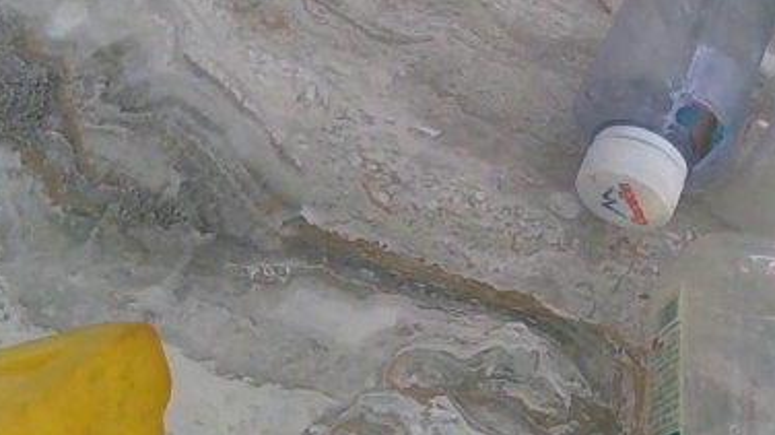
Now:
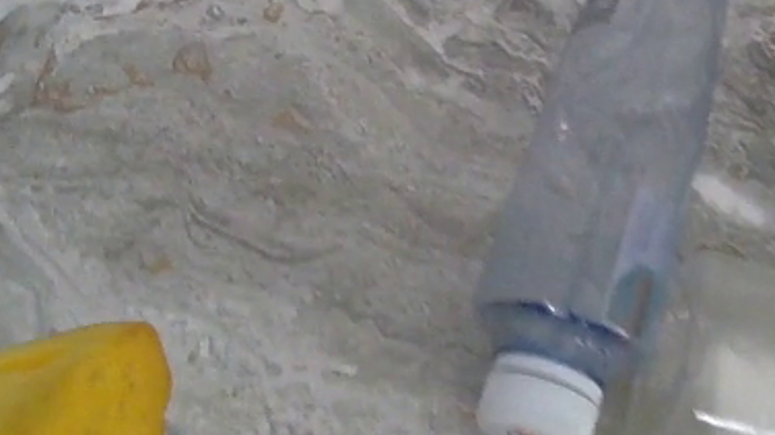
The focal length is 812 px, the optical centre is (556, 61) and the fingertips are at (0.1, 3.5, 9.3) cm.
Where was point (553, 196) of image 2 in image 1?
[662, 10]
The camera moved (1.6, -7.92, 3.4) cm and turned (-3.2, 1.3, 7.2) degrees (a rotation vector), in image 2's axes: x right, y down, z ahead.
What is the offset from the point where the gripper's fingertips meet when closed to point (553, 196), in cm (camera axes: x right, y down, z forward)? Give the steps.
In image 1: (662, 10)
Lens distortion: small
Corrected for the turn = (662, 10) rotated by (3.2, -1.3, -7.2) degrees = (634, -47)
Parallax in y = -47 - 196 = -243 px
Pixels from centre = -47 - 61 = -108 px
Depth = (focal length * move down - pixels from centre * move ahead) / parallax = (812 * (-7.92) - (-108) * 3.4) / (-243) = (-6431.04 - (-367.2)) / (-243) = -6063.84 / (-243) = 25.0 cm
Right of the camera = (x - centre x) * depth / focal length = (553 - 556) * 25.0 / 812 = -0.1 cm
Down from the camera = (y - centre y) * depth / focal length = (196 - 61) * 25.0 / 812 = 4.2 cm
Offset = (right, down, depth) - fingertips = (-0.1, 4.2, 25.0) - (0.1, 3.5, 9.3) = (-0.2, 0.7, 15.7) cm
Would closing now pinch that exact spot? no
